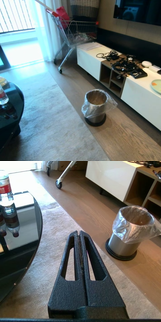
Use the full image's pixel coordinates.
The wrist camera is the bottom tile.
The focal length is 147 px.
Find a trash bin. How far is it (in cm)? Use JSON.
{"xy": [130, 232], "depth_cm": 79.2}
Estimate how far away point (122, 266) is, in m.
0.981
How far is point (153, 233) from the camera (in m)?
0.834
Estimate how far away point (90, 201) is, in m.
1.546
